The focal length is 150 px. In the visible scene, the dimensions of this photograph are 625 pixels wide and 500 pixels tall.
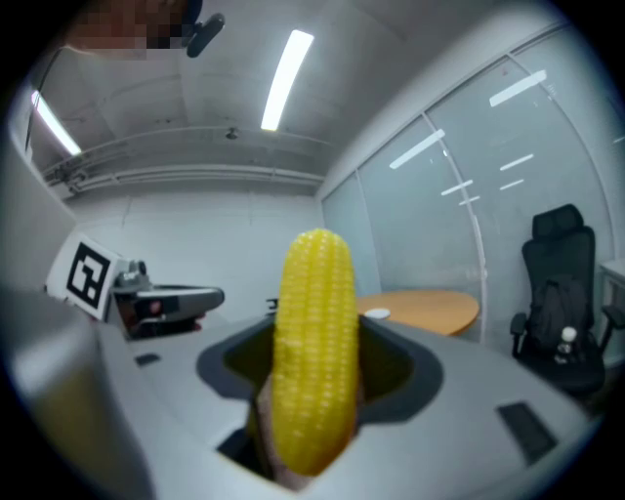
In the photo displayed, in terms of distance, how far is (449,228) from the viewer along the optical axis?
3.188 ft

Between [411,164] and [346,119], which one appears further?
[346,119]

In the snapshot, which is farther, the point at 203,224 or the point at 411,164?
the point at 203,224

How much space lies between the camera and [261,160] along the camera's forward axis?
8.639ft

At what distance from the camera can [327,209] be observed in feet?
9.035

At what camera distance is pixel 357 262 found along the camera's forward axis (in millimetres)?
2071

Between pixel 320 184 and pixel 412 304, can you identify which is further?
pixel 320 184

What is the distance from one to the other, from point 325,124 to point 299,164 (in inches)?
39.26

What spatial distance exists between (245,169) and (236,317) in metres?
2.426

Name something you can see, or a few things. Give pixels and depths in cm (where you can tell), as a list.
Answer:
- yellow corn cob [312,351]: 7.7 cm
- small white plate [377,312]

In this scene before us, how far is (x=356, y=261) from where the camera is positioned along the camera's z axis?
209.3cm

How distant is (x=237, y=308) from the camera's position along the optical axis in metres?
2.156

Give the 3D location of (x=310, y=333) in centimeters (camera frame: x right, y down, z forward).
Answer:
(-0.3, 5.3, 8.2)

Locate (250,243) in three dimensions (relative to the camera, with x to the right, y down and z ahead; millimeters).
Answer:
(-1123, -56, 2454)

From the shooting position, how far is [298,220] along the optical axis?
2898mm

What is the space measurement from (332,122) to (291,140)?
854 mm

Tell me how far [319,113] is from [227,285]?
336.2 centimetres

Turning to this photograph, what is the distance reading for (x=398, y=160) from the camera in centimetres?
133.8
